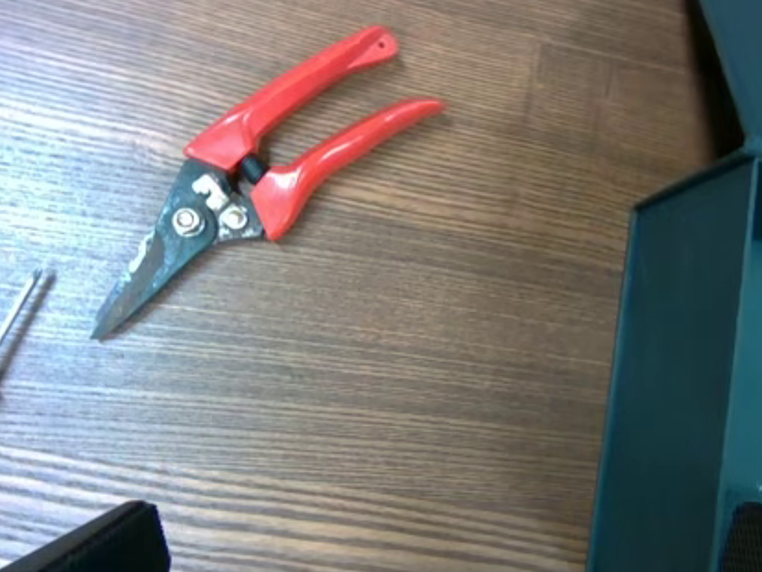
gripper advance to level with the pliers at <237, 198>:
7 in
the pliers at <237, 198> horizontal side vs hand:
Left
